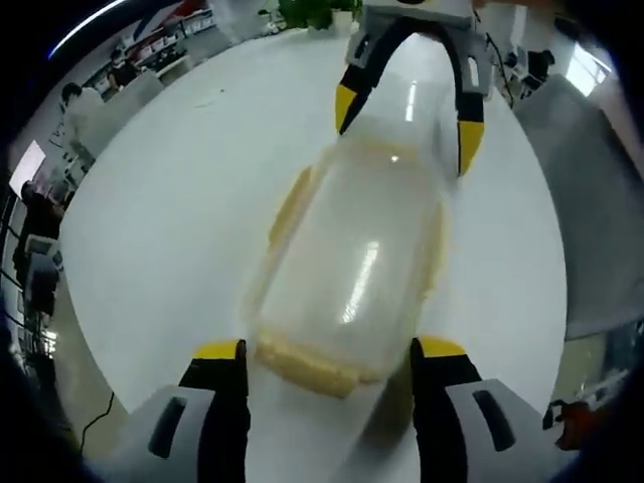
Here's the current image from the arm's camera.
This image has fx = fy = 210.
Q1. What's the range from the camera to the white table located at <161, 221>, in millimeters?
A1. 182

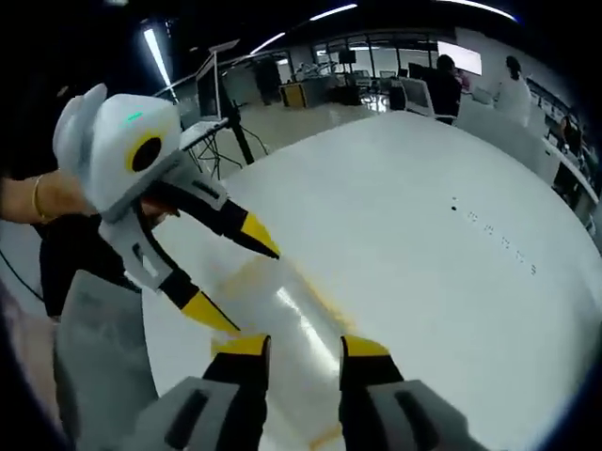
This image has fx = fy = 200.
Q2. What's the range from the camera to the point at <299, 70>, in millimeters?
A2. 3526

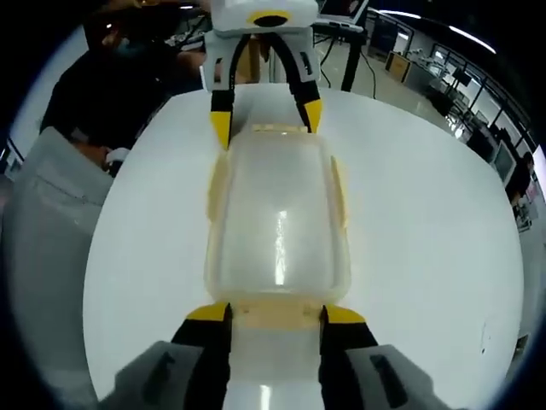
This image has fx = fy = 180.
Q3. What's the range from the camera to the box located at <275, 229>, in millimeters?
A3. 136

